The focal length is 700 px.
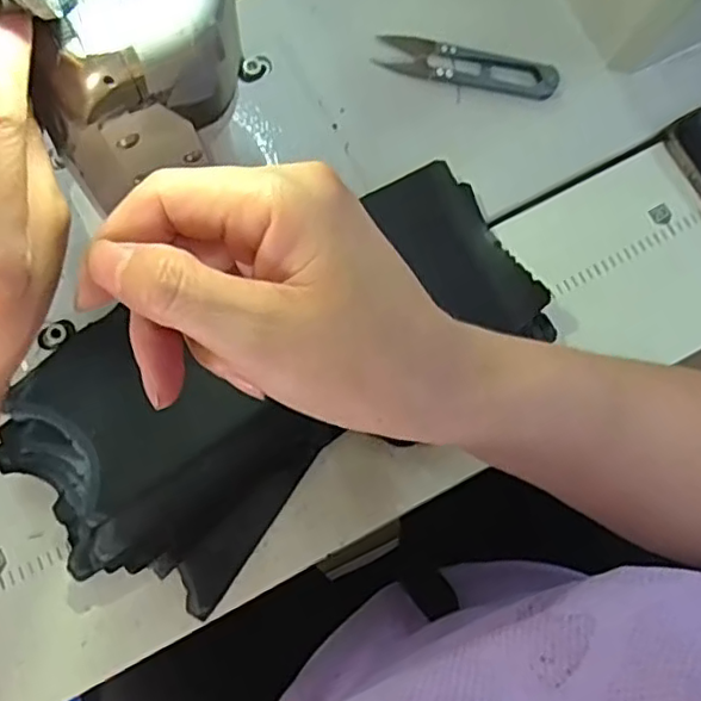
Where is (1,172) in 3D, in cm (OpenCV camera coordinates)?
(-8.9, -4.5, 17.7)

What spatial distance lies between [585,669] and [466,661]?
38mm

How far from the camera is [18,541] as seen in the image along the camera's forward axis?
0.344m

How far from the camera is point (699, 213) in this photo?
395 mm

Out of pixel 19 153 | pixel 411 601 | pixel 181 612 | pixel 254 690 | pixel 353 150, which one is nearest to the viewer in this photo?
pixel 19 153

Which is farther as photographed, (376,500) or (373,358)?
(376,500)

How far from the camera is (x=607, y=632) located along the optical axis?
0.697 ft

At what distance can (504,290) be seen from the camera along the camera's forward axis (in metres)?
0.356

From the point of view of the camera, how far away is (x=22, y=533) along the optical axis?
345 millimetres

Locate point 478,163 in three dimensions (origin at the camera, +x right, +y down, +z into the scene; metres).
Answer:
(0.071, -0.104, 0.393)

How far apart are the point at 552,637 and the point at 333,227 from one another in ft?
0.471

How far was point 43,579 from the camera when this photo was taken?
1.121 ft

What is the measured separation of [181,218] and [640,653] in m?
0.180

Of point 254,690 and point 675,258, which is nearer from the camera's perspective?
point 675,258

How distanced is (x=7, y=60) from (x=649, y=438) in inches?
9.46

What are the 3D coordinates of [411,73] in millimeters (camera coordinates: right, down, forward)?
(34, -156, 395)

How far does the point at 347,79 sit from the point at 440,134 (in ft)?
0.198

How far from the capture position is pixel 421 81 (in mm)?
394

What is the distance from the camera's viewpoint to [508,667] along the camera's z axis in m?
0.219

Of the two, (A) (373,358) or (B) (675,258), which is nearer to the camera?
(A) (373,358)

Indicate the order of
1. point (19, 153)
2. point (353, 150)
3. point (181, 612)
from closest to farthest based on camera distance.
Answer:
point (19, 153) → point (181, 612) → point (353, 150)

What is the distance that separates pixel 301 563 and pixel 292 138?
0.224 metres

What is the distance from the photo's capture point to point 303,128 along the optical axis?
0.384 m
